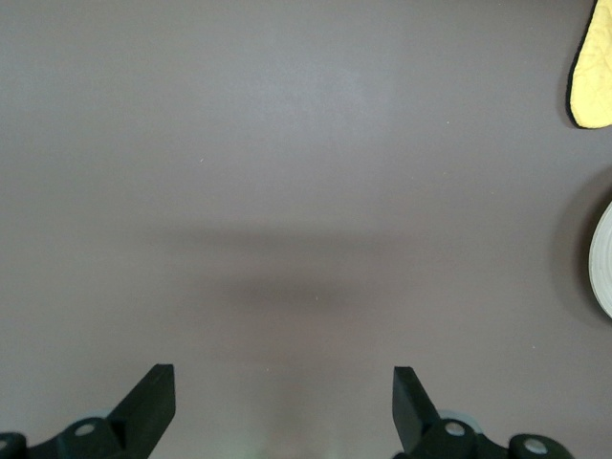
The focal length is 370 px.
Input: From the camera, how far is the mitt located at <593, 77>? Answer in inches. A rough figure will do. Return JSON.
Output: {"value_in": 21}
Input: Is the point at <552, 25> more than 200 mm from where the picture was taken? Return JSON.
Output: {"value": true}
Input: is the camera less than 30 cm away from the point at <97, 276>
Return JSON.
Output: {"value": false}
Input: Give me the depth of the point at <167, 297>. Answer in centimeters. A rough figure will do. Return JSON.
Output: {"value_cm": 60}
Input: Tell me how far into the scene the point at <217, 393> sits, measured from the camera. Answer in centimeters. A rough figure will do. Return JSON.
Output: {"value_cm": 64}
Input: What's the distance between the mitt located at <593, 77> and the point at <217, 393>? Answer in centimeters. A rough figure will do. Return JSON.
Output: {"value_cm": 76}
